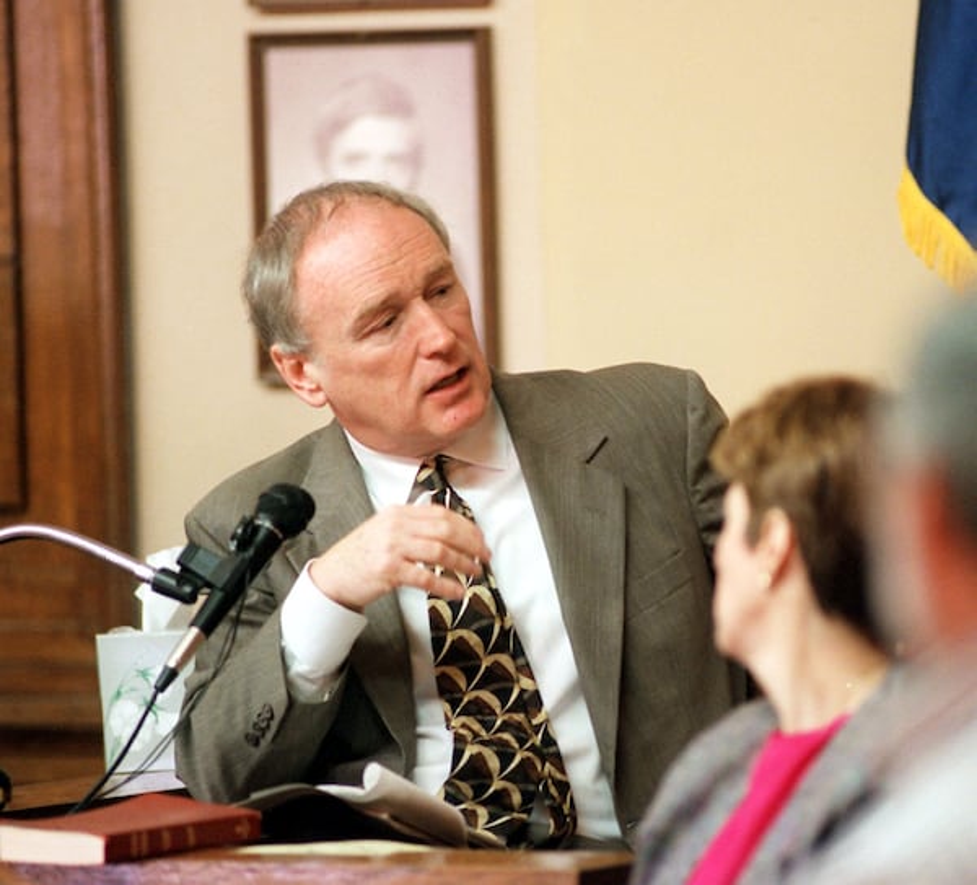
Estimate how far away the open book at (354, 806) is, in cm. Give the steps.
Edge pixels: (243, 803), (496, 846)
Real size across the line of sight ≈ 33.3 cm
Apparent size = sqrt((496 - 243)^2 + (846 - 803)^2) = 257 px
Focal length ≈ 3550 px
Distance from the camera = focal length * real size / apparent size = 3550 * 33.3 / 257 = 460.0 cm
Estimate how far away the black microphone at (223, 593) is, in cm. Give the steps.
Edge pixels: (314, 499), (154, 685)
Real size across the line of sight ≈ 33.5 cm
Apparent size = sqrt((314 - 154)^2 + (685 - 499)^2) = 245 px
Distance from the camera = focal length * real size / apparent size = 3550 * 33.5 / 245 = 485.4 cm
